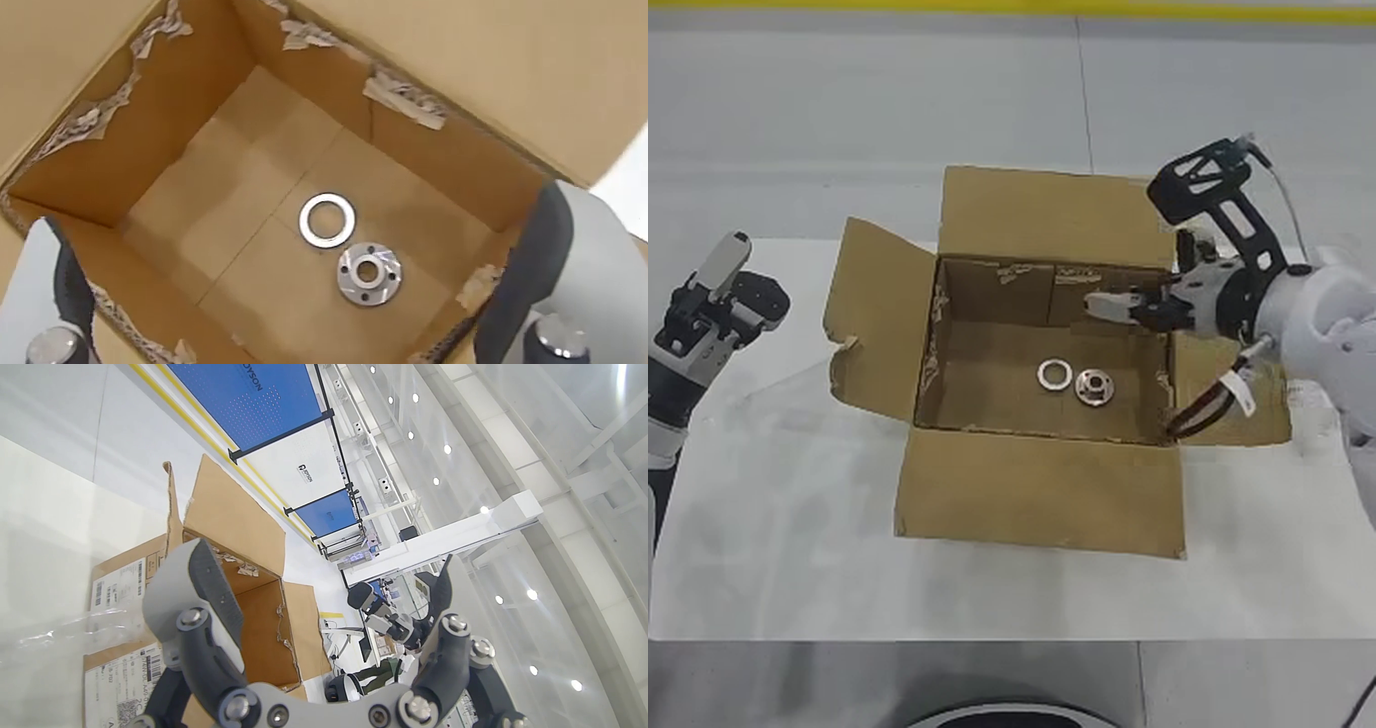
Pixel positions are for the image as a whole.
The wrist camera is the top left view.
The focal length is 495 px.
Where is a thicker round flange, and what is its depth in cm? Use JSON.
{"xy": [366, 274], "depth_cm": 42.6}
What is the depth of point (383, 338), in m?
0.42
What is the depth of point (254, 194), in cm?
46.8
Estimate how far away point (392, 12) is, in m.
0.31
